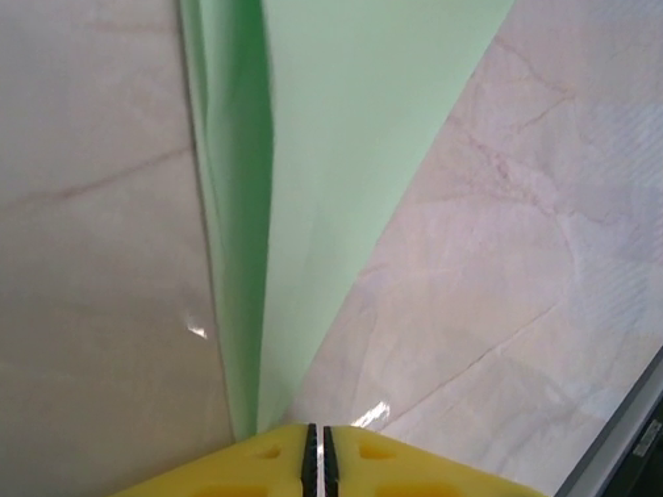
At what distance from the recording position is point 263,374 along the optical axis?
8.7cm

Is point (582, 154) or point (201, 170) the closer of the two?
point (201, 170)

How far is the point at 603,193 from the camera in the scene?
20.1 cm

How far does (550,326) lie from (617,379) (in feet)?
0.381

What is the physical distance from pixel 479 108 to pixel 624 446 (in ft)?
0.866

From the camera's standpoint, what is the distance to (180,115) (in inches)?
2.70

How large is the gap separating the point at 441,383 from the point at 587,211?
101mm

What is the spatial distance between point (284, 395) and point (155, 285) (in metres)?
0.034

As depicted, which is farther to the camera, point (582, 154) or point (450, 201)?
point (582, 154)

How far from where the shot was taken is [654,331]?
1.030 ft

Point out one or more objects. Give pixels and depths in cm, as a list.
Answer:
- rail (654, 383): 34.3 cm
- paper (350, 136): 9.3 cm

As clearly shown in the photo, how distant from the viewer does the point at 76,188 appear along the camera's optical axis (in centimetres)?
6.0

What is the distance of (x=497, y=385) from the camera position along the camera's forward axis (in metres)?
0.159

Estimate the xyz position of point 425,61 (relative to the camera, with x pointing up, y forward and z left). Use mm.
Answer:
(38, 106, -19)

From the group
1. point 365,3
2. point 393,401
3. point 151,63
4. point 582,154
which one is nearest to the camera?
point 151,63

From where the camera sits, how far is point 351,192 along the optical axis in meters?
0.096

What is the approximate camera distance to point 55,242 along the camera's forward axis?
5.9 cm

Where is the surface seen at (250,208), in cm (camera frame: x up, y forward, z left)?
(0.6, 7.9, 1.2)
